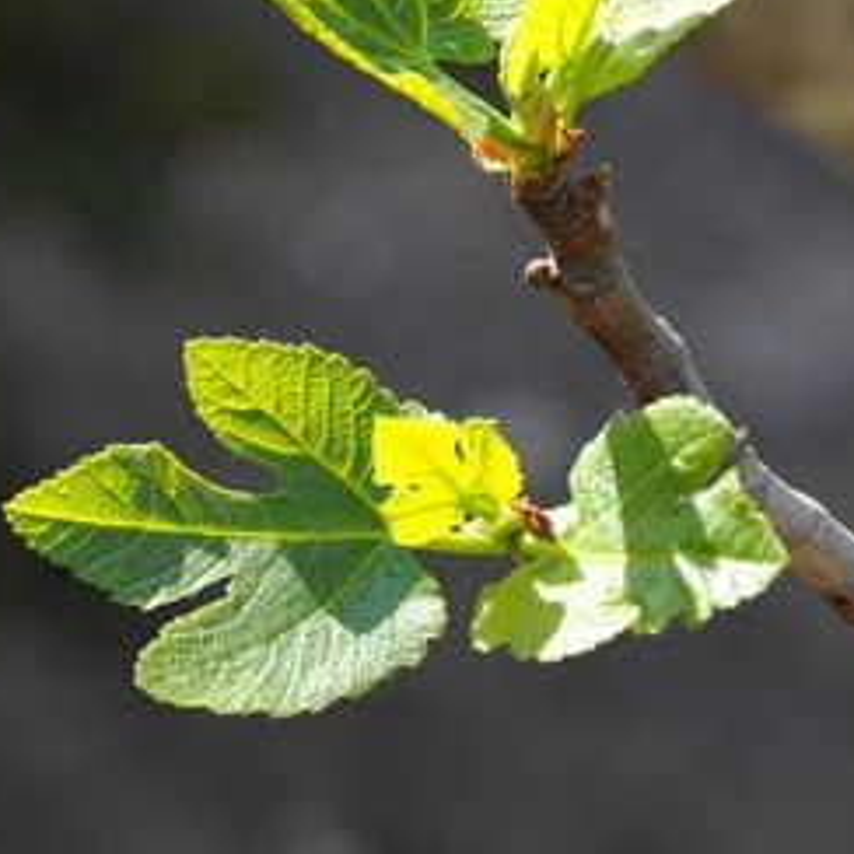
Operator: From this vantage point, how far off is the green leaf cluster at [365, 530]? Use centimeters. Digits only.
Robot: 71.9
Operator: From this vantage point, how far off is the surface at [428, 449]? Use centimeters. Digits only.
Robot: 70.7
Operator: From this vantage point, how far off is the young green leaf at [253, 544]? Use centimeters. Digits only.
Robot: 72.3
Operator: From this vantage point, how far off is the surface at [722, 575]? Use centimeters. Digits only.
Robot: 67.2
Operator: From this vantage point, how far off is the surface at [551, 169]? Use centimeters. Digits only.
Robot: 71.3
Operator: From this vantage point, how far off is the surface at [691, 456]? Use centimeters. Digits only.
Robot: 68.0
